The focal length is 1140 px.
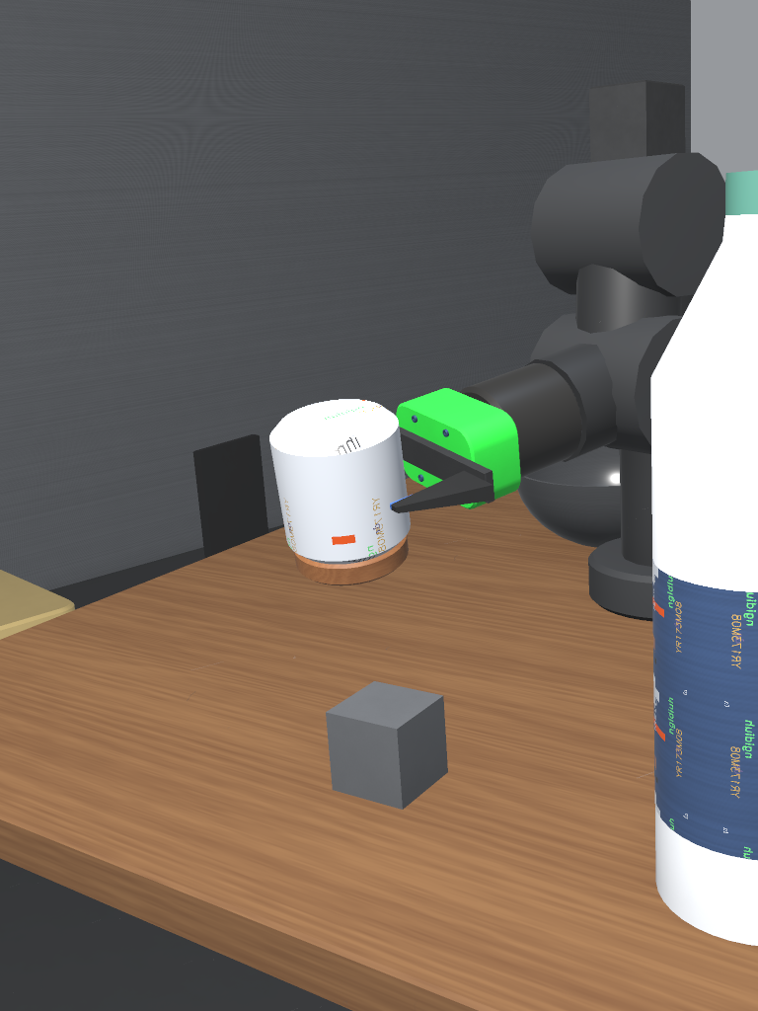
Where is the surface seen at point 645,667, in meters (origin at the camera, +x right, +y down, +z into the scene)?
(0.178, 0.108, 0.761)

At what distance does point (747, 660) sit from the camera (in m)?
0.445

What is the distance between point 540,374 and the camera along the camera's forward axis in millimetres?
745

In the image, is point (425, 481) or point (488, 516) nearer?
point (425, 481)

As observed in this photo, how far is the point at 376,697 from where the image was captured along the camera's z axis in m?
0.631

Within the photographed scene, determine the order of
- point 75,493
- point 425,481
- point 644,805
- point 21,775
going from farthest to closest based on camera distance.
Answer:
point 75,493 > point 425,481 > point 21,775 > point 644,805

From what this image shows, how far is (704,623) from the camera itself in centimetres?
45.2

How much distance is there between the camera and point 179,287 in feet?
12.876

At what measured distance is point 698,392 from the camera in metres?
0.431

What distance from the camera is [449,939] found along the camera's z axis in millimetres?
493

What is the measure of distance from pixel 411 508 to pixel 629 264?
0.771ft

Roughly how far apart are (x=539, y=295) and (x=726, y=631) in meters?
4.843

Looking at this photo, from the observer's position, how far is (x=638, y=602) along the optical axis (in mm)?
841

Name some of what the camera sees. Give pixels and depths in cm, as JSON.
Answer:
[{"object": "block", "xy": [387, 743], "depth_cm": 59.7}]

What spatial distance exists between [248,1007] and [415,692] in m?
1.257

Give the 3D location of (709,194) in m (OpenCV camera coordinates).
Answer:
(0.222, -0.209, 0.769)

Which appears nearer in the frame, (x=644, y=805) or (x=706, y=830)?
(x=706, y=830)

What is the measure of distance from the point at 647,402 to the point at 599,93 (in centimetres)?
189.9
